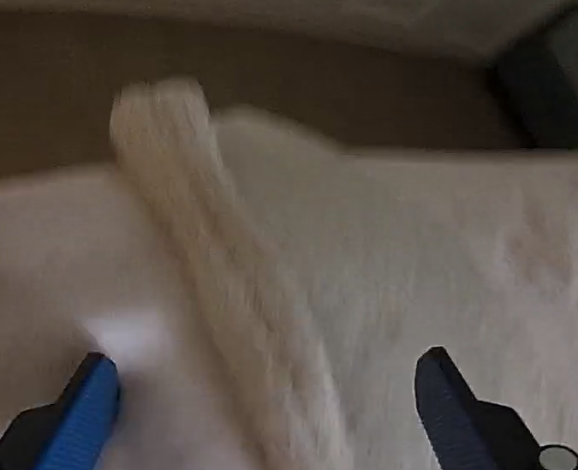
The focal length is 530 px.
In camera coordinates, the surface at (x=348, y=128) has a depth of 1002 millimeters.
In camera coordinates, the surface at (x=377, y=323) has a depth of 161 millimeters.
In camera coordinates, the surface at (x=304, y=419) has a depth of 126 millimeters.
In camera coordinates, the surface at (x=94, y=252) has a depth of 120 millimeters.
In camera coordinates, the surface at (x=265, y=345) has a depth of 125 millimeters.
In camera coordinates, the surface at (x=17, y=151) has a depth of 591 millimeters.
